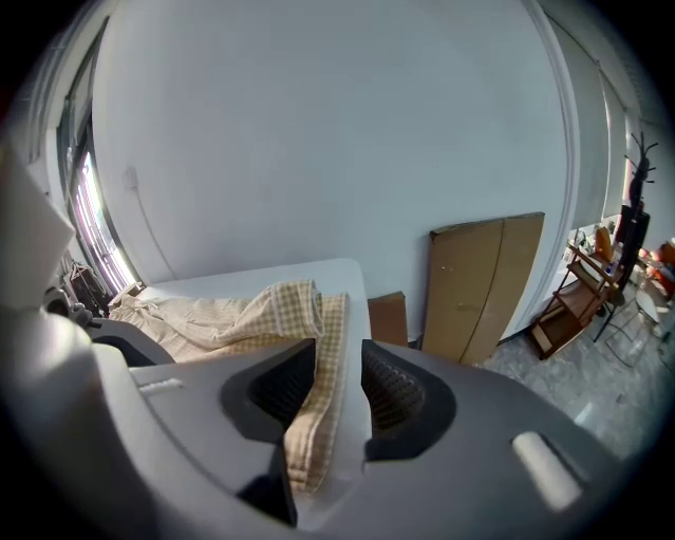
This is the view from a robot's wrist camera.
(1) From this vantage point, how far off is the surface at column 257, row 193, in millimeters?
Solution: 382 mm.
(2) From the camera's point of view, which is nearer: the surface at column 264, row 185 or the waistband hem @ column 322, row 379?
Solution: The waistband hem @ column 322, row 379 is in front.
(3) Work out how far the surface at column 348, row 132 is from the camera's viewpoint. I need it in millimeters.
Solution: Approximately 306 mm.
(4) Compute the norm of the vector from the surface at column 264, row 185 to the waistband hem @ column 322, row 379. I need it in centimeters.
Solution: They're about 44.3 cm apart.
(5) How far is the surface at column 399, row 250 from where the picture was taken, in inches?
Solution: 18.0 in or so.
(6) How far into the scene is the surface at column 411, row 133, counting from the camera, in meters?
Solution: The camera is 0.297 m from the surface at column 411, row 133.
